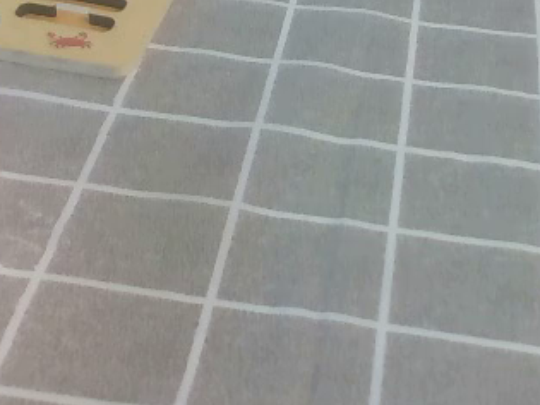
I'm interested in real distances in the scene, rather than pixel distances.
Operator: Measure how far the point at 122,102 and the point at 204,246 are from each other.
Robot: 7.1 cm
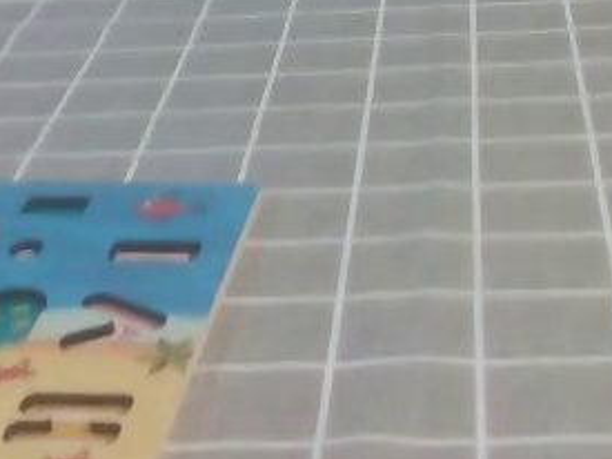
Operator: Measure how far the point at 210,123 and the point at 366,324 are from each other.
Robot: 16.9 cm
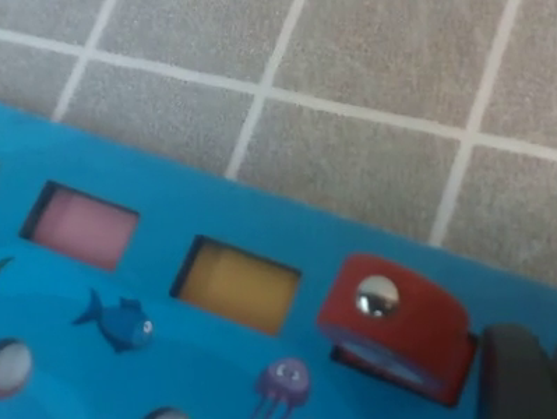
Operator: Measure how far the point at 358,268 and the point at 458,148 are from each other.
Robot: 5.4 cm
